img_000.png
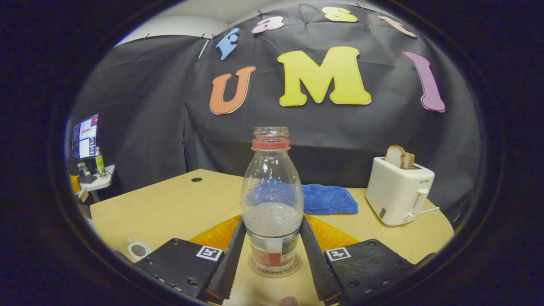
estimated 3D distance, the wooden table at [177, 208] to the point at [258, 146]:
42.7 cm
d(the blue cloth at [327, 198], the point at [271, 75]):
63.4 cm
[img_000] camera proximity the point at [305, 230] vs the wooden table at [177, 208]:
The point at [305, 230]
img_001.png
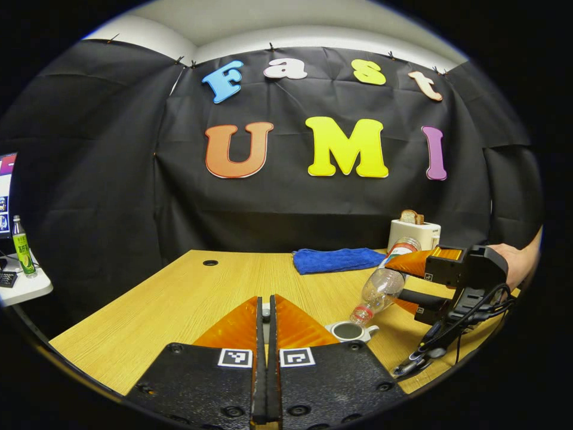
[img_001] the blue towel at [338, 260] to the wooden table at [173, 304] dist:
52.1 cm
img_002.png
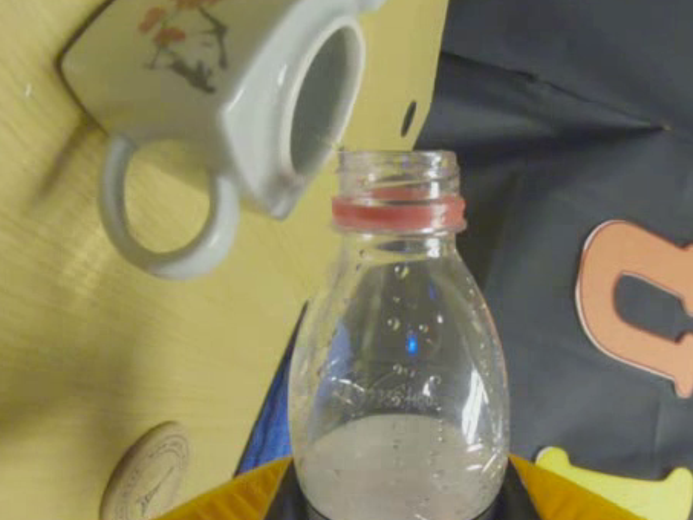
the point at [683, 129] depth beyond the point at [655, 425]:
16.1 cm
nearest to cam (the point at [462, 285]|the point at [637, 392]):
The point at [462, 285]
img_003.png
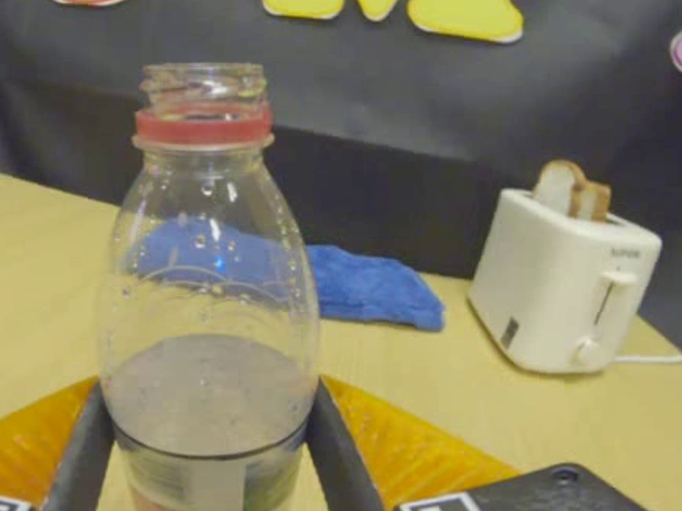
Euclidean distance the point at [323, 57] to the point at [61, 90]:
46.6 cm
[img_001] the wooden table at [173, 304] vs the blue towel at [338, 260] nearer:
The wooden table
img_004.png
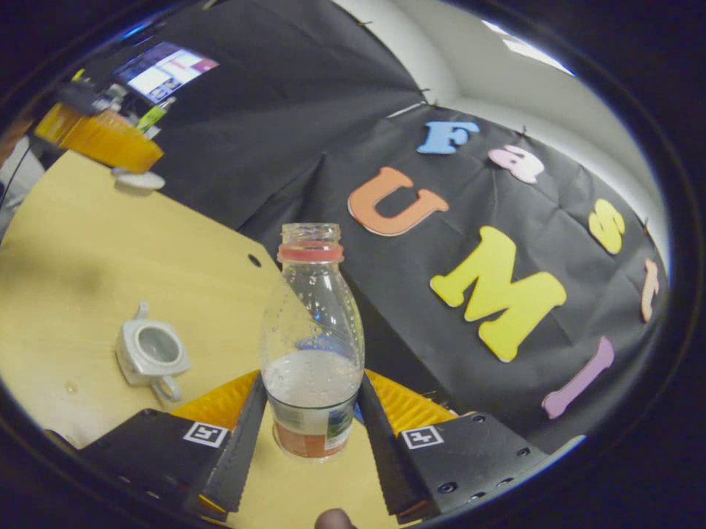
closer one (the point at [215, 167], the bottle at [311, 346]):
The bottle at [311, 346]
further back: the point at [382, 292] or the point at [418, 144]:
The point at [418, 144]
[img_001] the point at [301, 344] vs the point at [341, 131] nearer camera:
The point at [301, 344]
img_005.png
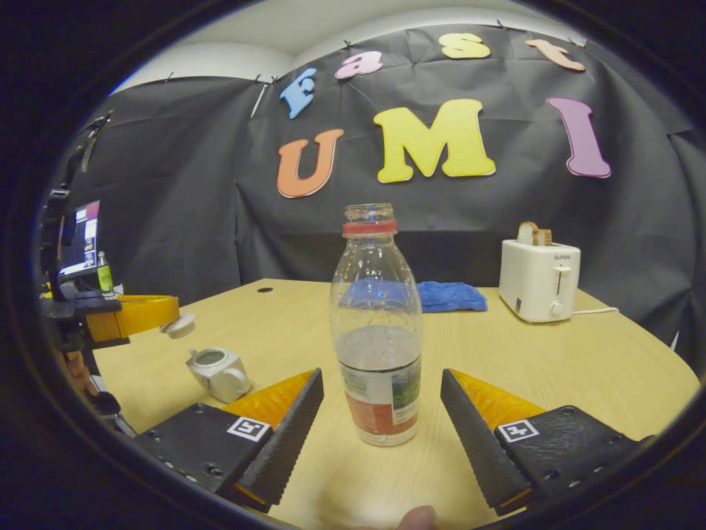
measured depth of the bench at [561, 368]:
20.6 cm
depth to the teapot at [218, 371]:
21.5 cm
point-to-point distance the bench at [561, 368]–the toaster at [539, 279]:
19.8 cm
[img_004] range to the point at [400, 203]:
79.9 cm
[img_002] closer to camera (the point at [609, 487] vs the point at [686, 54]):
The point at [609, 487]
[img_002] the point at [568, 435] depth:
63.0 cm
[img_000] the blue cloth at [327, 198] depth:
38.9 cm
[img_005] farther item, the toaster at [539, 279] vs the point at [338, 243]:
The point at [338, 243]
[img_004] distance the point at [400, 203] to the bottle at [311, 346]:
77.0 cm
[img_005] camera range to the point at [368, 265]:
13.9 cm
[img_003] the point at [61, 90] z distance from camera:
75.2 cm
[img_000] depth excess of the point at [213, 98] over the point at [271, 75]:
19.7 cm
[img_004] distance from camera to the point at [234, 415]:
7.6 cm
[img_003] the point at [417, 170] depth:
68.5 cm
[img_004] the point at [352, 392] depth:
11.2 cm
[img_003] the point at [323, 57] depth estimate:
67.0 cm
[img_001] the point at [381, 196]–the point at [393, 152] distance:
24.1 cm
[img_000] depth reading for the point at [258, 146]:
10.7 cm
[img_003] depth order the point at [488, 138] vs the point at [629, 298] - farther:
The point at [488, 138]
